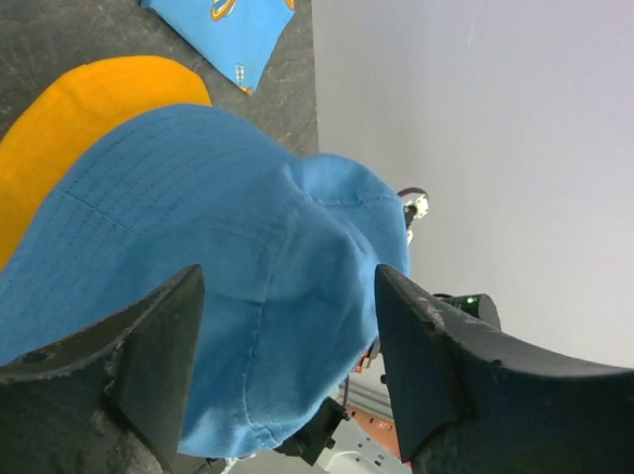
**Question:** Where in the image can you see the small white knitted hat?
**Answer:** small white knitted hat not found

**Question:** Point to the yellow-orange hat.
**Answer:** <61, 139>

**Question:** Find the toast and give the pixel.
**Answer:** toast not found

